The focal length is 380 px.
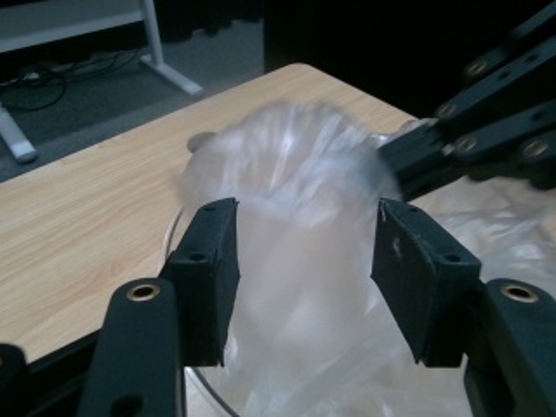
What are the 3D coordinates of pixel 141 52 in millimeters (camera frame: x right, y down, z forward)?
(-744, -849, 2035)

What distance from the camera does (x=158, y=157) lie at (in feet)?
1.421

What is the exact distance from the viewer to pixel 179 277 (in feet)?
0.240

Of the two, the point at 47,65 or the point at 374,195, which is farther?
the point at 47,65

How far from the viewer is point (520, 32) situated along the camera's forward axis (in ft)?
0.510

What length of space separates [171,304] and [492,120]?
150mm

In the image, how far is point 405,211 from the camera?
96 millimetres

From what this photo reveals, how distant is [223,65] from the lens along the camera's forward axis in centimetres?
199.0

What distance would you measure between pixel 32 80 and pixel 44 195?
177.0cm

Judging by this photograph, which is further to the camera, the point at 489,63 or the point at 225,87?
the point at 225,87

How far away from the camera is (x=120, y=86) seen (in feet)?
5.849

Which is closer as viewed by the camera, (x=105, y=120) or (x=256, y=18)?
(x=105, y=120)

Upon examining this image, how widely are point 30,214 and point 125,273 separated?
0.419ft

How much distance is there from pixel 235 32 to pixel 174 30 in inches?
14.34

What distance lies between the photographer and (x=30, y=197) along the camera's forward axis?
1.241 feet

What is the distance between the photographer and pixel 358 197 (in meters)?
0.165

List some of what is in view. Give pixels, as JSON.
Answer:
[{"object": "bag", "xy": [292, 193]}]

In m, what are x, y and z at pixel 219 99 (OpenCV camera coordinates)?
(-0.081, -0.152, 0.526)
